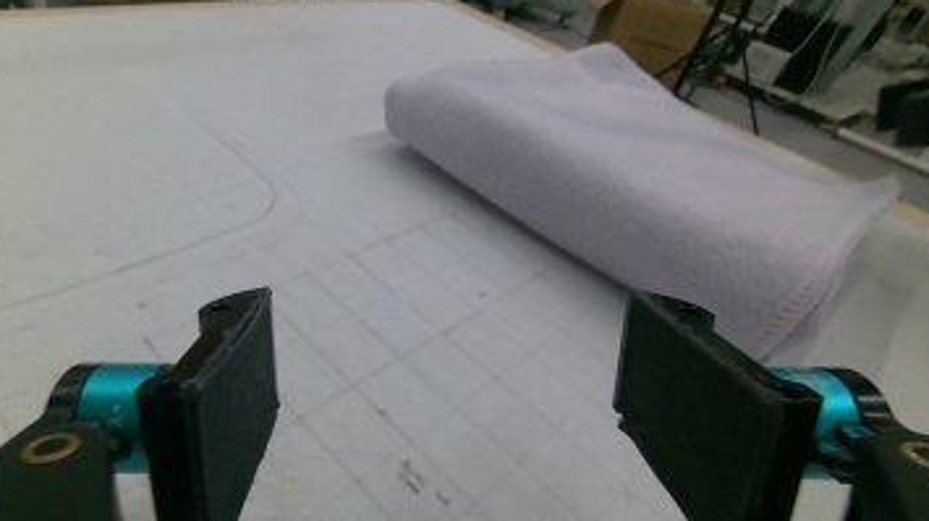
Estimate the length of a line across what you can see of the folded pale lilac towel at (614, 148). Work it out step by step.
Real span ≈ 17.6 cm
Endpoints: (468, 66), (842, 276)
Span in the image = √((842 - 468)² + (276 - 66)²) = 429 px
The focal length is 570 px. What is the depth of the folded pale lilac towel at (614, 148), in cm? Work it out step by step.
Distance from the camera = focal length · real span / span in the image = 570 · 17.6 / 429 = 23.4 cm
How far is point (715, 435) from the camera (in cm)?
6.9
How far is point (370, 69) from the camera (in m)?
0.36
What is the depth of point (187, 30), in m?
0.35
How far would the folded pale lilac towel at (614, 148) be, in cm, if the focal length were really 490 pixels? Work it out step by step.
Distance from the camera = focal length · real span / span in the image = 490 · 17.6 / 429 = 20.1 cm
